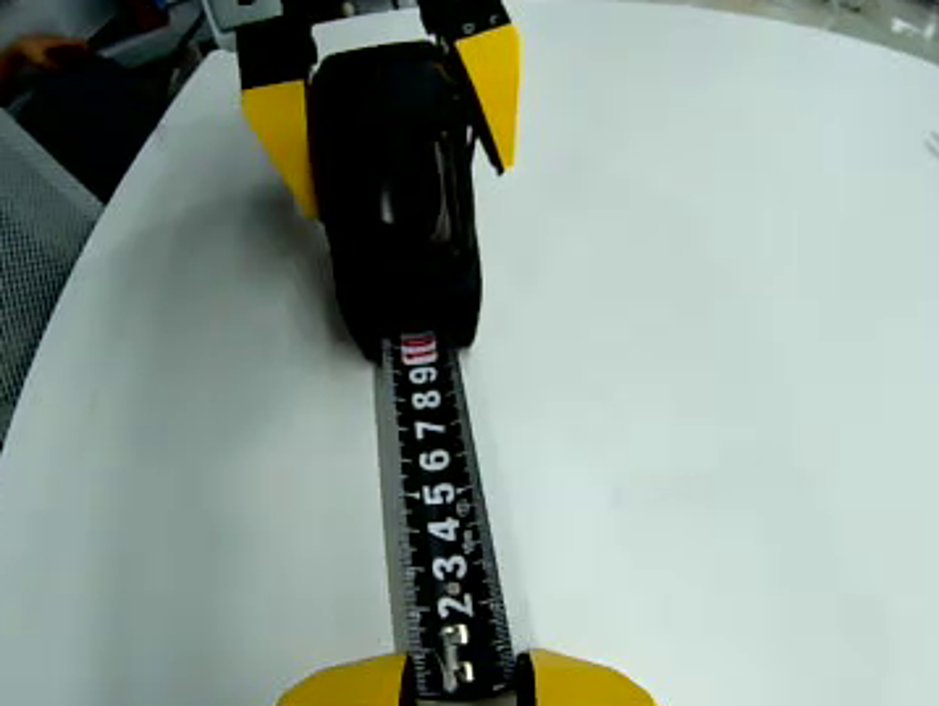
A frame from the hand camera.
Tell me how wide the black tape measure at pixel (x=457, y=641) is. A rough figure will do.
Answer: 2 centimetres
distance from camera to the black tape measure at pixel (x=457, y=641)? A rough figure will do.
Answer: 11 centimetres
